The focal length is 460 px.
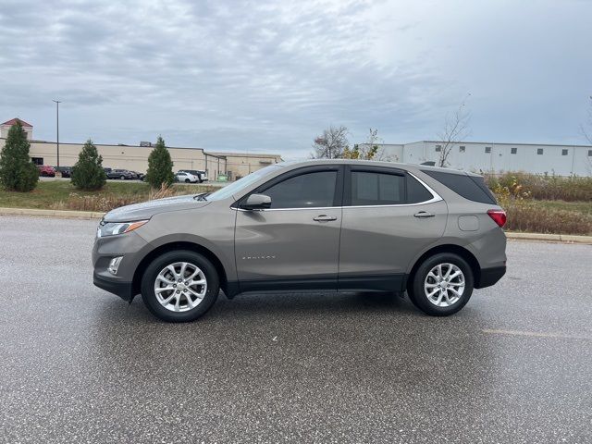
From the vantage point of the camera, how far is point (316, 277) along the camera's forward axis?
4.98 meters

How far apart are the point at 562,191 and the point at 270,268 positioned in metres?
25.6

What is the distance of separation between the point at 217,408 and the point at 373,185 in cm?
301

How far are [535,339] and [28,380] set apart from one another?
4615 mm

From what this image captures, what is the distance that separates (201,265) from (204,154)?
7093cm

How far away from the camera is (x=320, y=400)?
11.1 ft

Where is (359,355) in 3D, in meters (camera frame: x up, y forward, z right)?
(-1.21, 4.18, 0.57)

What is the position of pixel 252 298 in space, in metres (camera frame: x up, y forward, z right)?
(-0.98, 5.93, -0.55)

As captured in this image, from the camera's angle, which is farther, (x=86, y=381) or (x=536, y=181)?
(x=536, y=181)

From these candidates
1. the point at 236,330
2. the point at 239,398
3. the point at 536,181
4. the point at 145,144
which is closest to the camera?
the point at 239,398

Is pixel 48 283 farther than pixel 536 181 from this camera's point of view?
No

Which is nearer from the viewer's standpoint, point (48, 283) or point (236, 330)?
point (236, 330)

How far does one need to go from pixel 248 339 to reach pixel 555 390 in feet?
8.69

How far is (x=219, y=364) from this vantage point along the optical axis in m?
3.89

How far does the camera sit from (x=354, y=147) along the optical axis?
20078mm

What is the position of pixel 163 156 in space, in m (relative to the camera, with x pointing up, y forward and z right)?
(4.58, 32.59, -9.33)

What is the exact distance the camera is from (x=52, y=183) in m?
31.4

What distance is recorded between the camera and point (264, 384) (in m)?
3.58

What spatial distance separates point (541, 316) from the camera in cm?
553

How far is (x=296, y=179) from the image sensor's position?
508cm

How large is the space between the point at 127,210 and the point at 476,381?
12.4 feet

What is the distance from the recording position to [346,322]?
5074 mm

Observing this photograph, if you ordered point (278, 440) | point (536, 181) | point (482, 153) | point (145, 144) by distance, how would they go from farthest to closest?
point (145, 144) → point (482, 153) → point (536, 181) → point (278, 440)
